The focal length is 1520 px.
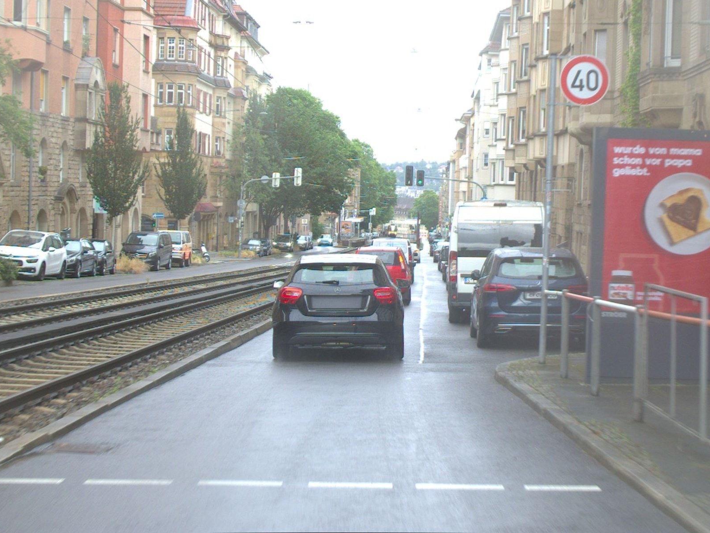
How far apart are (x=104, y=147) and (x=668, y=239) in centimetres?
5580

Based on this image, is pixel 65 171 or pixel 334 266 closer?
pixel 334 266

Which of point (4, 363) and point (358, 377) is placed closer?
point (358, 377)

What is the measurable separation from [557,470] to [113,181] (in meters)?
60.3

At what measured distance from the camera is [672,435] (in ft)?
37.2

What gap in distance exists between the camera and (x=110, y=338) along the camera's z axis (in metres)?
23.4

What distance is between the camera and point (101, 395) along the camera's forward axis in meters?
14.6

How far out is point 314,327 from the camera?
1952 centimetres

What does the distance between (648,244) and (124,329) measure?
477 inches

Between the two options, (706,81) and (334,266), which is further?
(706,81)

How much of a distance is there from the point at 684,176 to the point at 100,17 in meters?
66.0

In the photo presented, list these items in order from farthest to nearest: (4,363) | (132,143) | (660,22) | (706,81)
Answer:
(132,143), (660,22), (706,81), (4,363)

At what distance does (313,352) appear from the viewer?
20762 mm

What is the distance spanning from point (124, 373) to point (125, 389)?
8.84 ft

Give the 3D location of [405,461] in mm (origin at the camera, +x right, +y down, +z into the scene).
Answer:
(348, 1339, 10520)

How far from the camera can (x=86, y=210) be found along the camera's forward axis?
247 feet

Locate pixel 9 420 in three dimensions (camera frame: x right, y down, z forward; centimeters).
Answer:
(-304, 135, 1335)

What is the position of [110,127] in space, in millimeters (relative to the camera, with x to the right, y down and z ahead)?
(-10965, -6174, 67945)

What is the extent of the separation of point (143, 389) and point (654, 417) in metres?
5.36

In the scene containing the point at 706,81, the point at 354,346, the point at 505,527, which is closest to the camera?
the point at 505,527

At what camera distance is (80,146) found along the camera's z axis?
74.4 metres

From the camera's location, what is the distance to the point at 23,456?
10.5 meters

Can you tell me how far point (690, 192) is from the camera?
15.2 m
